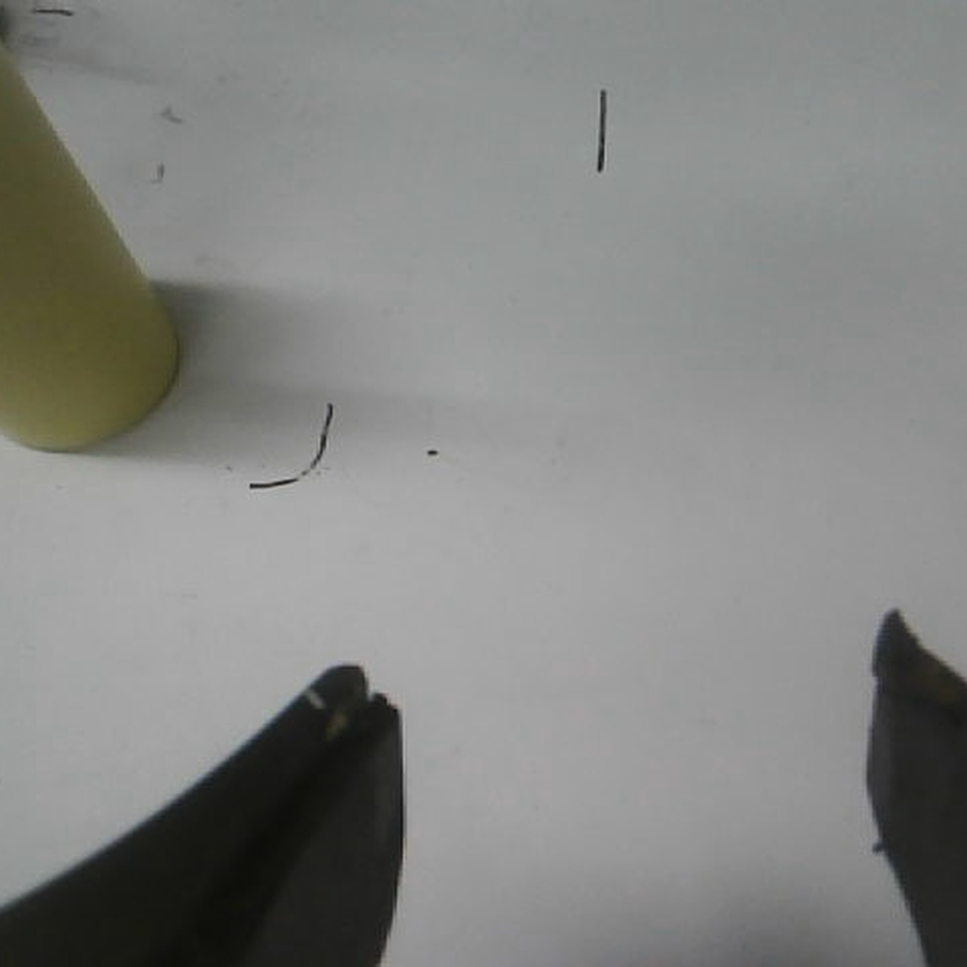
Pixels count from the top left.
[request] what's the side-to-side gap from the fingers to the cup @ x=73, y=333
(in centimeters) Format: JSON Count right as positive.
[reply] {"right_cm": -14.7}
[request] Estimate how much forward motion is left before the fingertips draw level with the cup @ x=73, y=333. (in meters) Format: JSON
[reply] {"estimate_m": 0.162}
